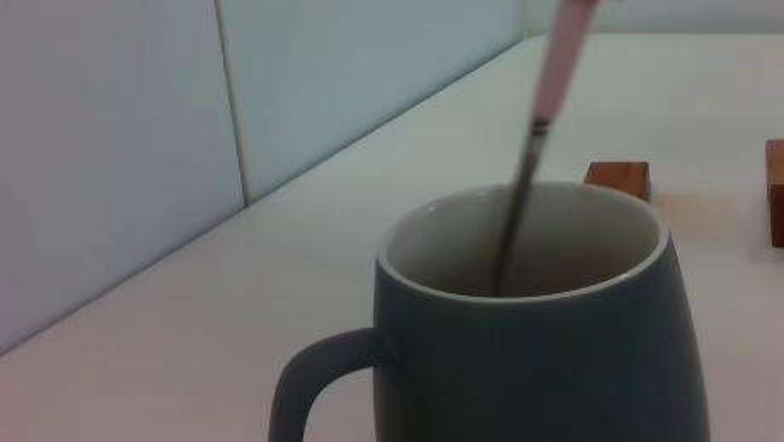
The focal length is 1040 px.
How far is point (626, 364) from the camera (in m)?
0.25
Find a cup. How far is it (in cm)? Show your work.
Position in the image: (524, 355)
Edges: (333, 337), (694, 337)
Span in the image = 694 − 333 = 361 px
Actual span ≈ 9.4 cm
Depth = focal length × actual span / span in the image = 1040 × 9.4 / 361 = 27.1 cm
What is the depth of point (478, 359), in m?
0.25
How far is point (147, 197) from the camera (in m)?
0.51
